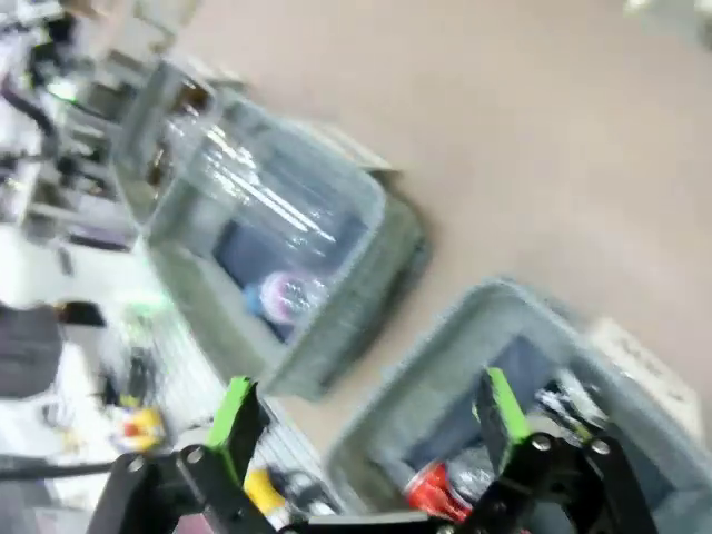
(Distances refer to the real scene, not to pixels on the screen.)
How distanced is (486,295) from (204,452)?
243mm

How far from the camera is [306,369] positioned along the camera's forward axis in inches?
13.28

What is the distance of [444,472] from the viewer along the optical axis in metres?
0.301

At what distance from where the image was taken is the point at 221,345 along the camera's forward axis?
40.3cm

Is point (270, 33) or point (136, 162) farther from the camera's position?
point (136, 162)

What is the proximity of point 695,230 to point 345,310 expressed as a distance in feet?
0.998

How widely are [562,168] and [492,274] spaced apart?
0.114 m

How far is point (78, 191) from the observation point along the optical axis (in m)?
1.876

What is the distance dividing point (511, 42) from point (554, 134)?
11.8 cm

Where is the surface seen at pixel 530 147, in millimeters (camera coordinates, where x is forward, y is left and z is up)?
(333, -158, 116)

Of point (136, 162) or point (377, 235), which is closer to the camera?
point (377, 235)

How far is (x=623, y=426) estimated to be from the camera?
25.2cm

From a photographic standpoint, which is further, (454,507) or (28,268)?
(28,268)

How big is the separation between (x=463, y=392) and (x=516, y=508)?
25.8cm

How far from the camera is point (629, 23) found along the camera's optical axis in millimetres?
283

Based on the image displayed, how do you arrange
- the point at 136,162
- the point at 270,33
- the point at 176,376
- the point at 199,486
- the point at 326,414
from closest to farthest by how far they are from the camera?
the point at 199,486 < the point at 326,414 < the point at 270,33 < the point at 136,162 < the point at 176,376

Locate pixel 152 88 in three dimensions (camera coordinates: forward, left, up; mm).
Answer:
(613, 369, 337)

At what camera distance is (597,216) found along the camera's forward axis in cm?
29.5

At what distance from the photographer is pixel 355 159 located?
37.3 centimetres

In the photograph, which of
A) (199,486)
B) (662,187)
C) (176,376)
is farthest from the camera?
(176,376)

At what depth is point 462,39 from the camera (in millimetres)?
380

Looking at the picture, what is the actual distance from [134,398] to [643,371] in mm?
968

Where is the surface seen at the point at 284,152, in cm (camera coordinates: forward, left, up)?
(47.1, 8.9, 14.8)
